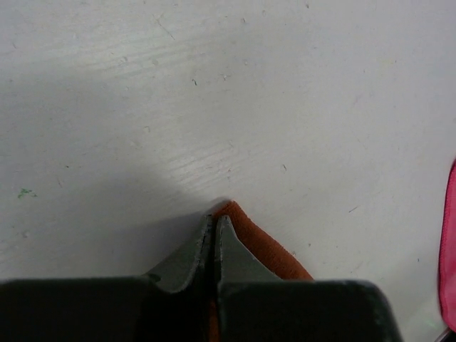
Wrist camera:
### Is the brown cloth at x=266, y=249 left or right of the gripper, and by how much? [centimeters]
Right 2.9 centimetres.

